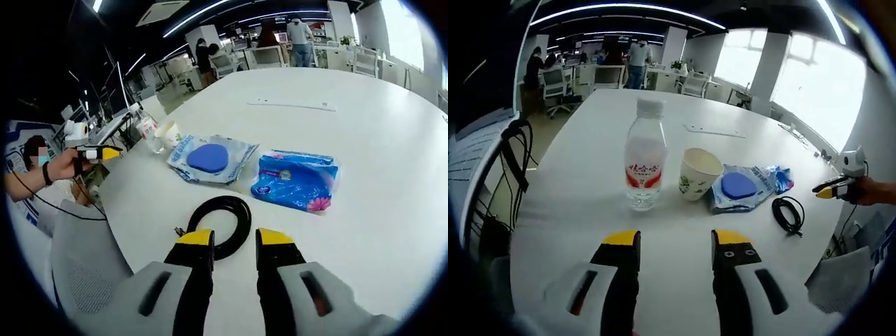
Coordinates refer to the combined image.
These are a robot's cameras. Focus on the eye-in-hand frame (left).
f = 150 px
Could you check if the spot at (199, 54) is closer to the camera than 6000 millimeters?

Yes

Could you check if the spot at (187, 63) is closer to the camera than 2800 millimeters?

No

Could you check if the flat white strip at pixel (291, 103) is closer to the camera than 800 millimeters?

Yes

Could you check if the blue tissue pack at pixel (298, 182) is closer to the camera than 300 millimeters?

Yes

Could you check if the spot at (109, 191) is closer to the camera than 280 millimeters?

No

